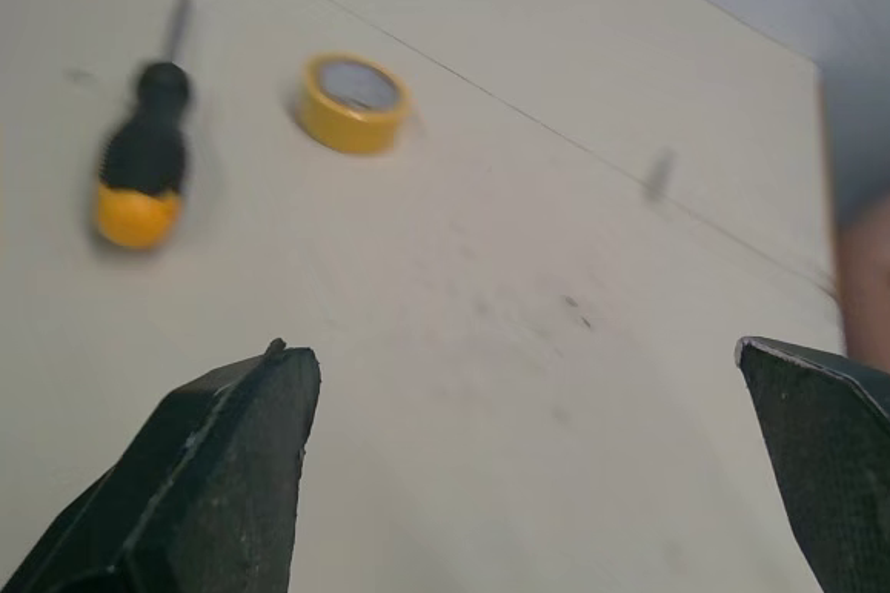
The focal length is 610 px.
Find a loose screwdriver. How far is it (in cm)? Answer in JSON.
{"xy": [142, 159], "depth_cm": 19.2}
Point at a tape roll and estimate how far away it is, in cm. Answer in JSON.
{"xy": [355, 100], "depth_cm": 26.4}
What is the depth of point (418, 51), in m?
0.346
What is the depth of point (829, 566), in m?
0.076
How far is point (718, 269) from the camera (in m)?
0.324
